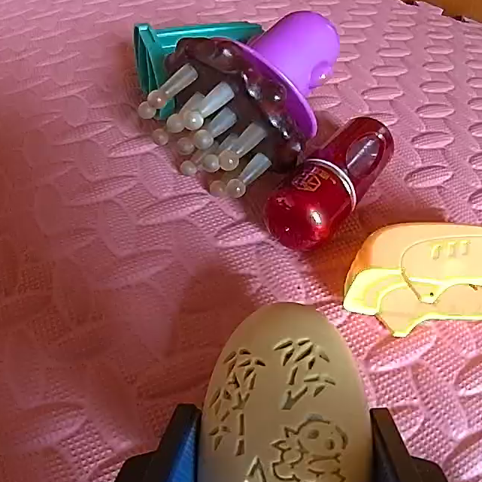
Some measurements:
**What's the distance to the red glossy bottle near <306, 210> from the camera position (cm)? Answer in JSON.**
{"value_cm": 15}

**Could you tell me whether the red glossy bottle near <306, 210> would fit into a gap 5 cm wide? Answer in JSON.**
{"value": true}

